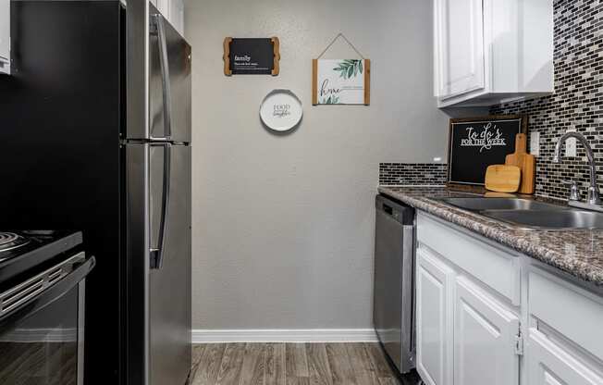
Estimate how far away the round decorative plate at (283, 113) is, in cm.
283.0
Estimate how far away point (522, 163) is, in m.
2.344
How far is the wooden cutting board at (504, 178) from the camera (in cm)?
238.9
